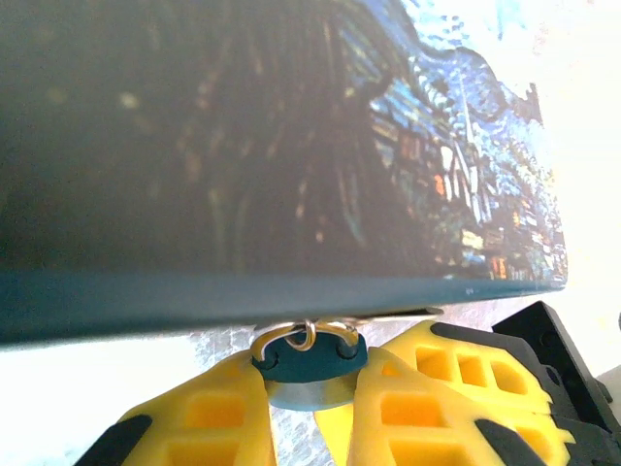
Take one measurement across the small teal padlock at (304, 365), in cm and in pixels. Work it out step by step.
Real size ≈ 2.4 cm
Edges: (254, 365), (364, 365)
Size in pixels = 364 - 254 = 110 px
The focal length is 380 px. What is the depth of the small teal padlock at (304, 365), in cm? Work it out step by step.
Depth = focal length · real size / size in pixels = 380 · 2.4 / 110 = 8.3 cm
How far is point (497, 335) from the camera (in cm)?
12.6
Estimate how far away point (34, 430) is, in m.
0.122
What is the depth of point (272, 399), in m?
0.080
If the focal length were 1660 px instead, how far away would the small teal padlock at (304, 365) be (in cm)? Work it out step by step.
Depth = focal length · real size / size in pixels = 1660 · 2.4 / 110 = 36.2 cm
